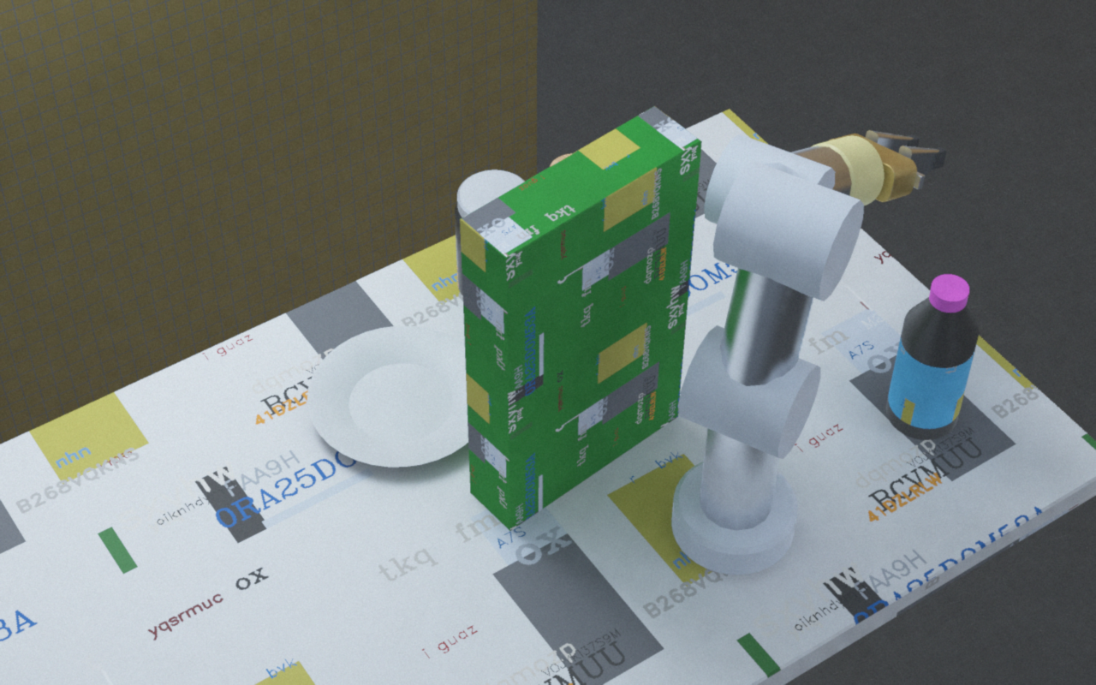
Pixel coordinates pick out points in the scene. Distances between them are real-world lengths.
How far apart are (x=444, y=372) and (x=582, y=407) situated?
0.189m

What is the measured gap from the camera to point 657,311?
1532 millimetres

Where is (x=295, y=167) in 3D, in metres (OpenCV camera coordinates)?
(-0.278, -0.193, 2.158)

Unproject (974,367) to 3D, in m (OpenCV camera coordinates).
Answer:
(0.372, 0.022, 1.703)

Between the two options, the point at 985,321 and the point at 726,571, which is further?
the point at 985,321

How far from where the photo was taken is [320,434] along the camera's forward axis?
1.630 meters

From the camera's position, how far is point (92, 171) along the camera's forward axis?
1.992m

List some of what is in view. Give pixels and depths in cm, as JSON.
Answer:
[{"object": "bottle", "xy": [933, 361], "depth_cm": 157.7}, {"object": "plate", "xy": [392, 396], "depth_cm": 167.2}]

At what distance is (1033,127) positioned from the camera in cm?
311.5

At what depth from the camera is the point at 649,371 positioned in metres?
1.581

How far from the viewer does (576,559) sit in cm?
156.4

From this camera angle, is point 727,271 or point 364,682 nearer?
point 364,682

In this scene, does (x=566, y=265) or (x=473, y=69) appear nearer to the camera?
(x=566, y=265)

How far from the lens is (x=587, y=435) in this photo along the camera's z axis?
5.166ft

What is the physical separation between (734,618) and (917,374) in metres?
0.255

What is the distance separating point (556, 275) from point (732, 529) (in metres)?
0.277

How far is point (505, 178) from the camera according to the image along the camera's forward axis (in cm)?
169.3

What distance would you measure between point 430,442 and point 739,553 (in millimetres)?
280
